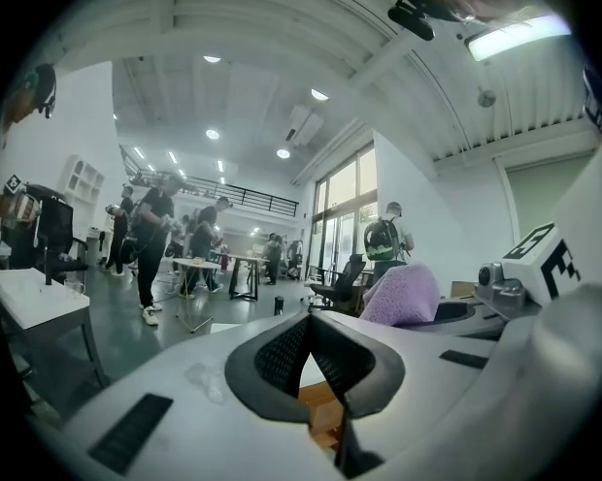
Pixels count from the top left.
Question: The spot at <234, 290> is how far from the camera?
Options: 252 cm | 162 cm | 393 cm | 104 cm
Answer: 252 cm

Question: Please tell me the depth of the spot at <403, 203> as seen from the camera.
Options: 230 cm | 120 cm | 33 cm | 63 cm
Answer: 230 cm

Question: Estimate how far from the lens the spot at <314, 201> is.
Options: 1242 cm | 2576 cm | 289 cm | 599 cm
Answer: 599 cm

